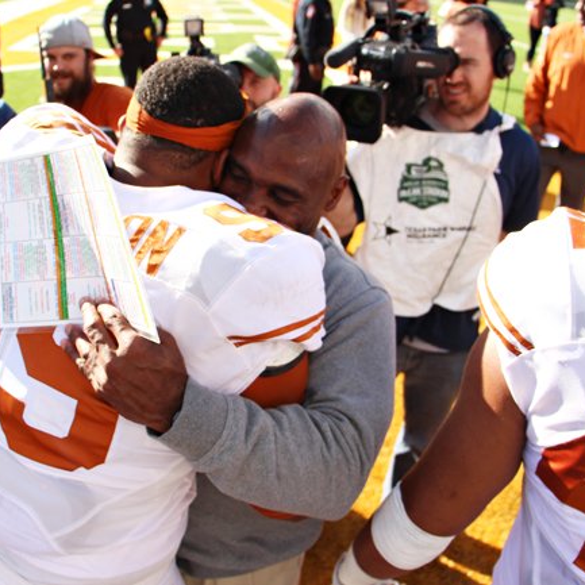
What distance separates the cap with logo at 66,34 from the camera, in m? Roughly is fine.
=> 4.1 m.
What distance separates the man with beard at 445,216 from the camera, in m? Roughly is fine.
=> 2.8 m.
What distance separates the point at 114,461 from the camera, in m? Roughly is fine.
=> 1.7 m.
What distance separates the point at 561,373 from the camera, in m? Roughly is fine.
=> 1.5 m.
